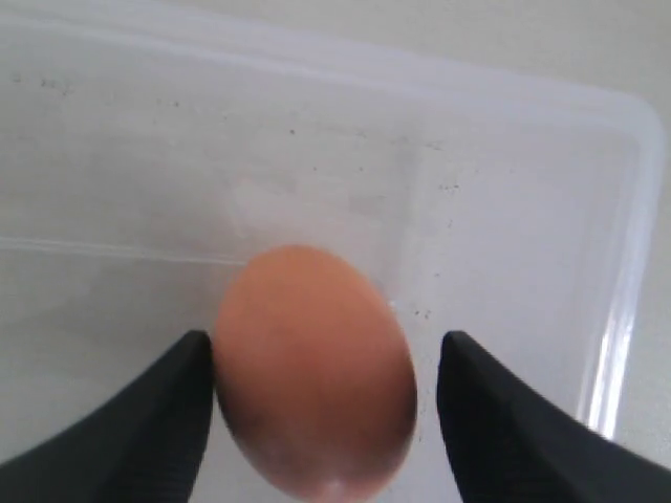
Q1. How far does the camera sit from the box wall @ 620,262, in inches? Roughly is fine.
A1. Roughly 7in.

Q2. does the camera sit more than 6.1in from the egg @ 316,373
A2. No.

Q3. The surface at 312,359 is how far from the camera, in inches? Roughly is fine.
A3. Roughly 4in.

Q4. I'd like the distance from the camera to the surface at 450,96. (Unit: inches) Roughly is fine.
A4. Roughly 6in.

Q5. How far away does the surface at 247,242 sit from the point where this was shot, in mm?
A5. Roughly 135mm.

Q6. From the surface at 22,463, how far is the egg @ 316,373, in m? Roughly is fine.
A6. Roughly 0.05m.

